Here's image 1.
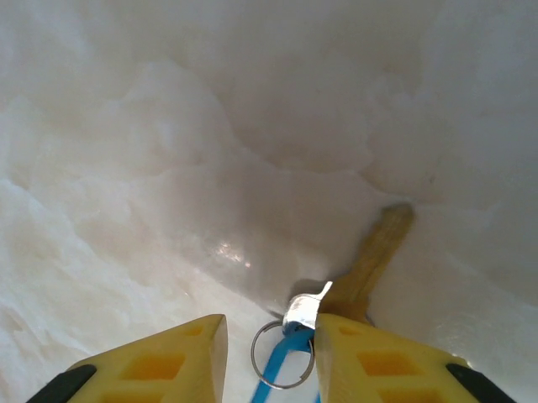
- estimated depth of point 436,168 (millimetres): 73
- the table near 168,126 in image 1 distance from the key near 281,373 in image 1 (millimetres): 86
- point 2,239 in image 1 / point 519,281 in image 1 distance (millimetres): 182
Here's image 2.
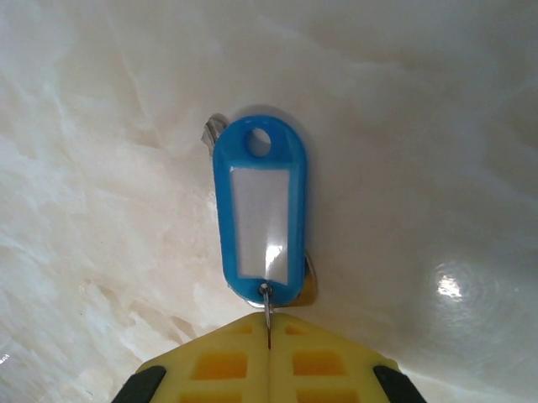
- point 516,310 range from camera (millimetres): 68
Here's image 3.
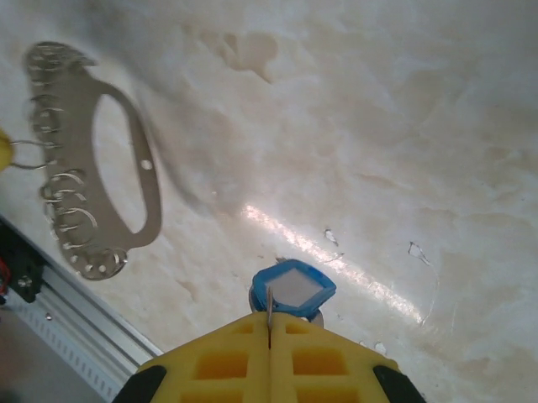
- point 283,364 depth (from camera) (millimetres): 65
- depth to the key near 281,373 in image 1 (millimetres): 108
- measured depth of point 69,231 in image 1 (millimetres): 122
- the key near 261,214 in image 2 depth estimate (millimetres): 78
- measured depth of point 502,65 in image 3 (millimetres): 158
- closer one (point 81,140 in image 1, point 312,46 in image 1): point 312,46 in image 1
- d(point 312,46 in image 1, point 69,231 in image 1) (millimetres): 107
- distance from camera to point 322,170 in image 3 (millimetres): 209
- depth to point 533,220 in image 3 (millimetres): 166
